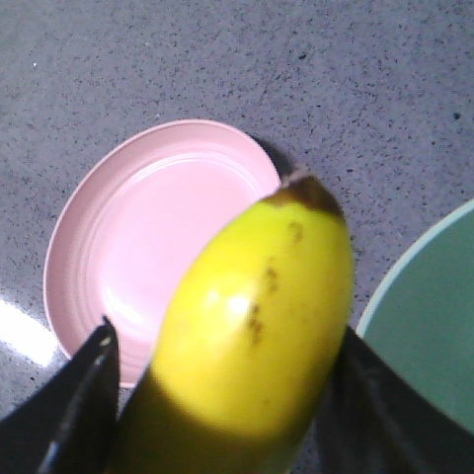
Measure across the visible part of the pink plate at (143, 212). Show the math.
Real size ~ 19.6 cm
Opposite edges: (61, 347), (222, 124)
Size in pixels = sqrt((222 - 61)**2 + (347 - 124)**2) = 275 px
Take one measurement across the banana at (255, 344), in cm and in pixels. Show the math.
Real size ~ 3.3 cm
Opposite edges: (168, 306), (327, 376)
Size in pixels = sqrt((327 - 168)**2 + (376 - 306)**2) = 174 px
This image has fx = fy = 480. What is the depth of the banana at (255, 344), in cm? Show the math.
Distance = focal length * real size / size in pixels = 480 * 3.3 / 174 = 9.1 cm
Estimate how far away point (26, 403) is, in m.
0.079
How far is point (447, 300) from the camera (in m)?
0.200
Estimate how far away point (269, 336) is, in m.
0.085
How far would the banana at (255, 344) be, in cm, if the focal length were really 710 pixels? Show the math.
Distance = focal length * real size / size in pixels = 710 * 3.3 / 174 = 13.5 cm
